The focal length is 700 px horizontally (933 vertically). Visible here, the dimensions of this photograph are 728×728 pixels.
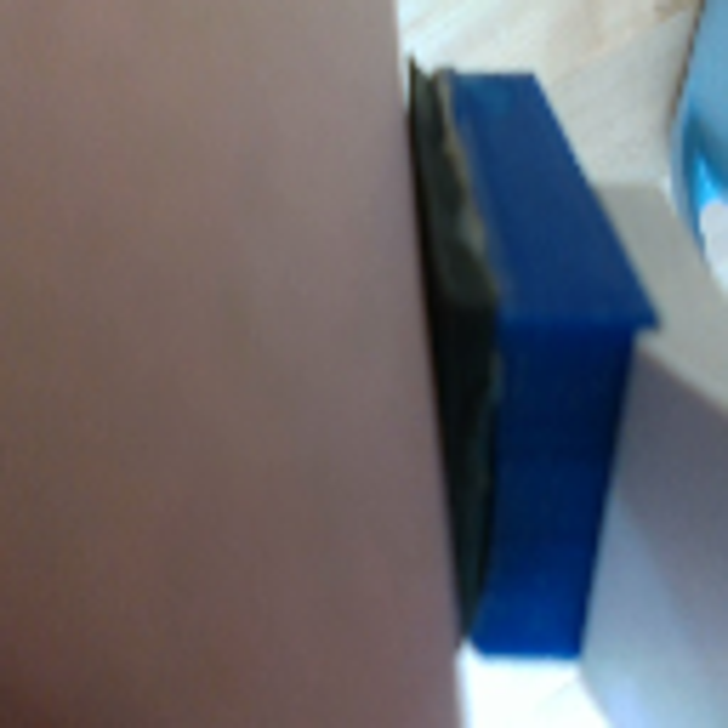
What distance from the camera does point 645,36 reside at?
20.4 cm

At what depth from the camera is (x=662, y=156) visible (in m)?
0.223

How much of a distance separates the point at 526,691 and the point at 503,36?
223mm

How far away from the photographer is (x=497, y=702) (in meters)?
0.320

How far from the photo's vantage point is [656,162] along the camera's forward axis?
224 mm

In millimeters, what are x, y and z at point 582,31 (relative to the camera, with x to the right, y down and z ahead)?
(61, -69, 198)

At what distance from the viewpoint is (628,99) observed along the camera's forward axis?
0.212m

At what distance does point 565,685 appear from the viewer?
0.328m

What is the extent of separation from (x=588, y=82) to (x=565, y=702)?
223mm

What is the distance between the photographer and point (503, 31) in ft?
0.633

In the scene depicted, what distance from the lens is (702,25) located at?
20.3 cm

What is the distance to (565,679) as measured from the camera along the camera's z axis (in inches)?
12.84

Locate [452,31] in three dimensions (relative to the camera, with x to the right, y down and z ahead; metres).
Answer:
(0.023, -0.066, 0.189)

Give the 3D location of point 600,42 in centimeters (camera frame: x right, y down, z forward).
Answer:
(6.7, -6.8, 20.1)
